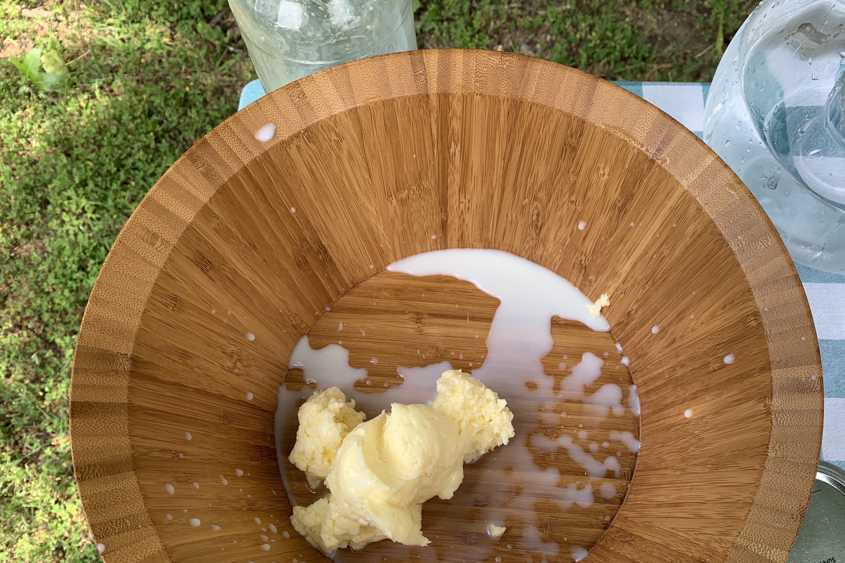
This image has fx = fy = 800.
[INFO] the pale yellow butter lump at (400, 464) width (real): 13cm
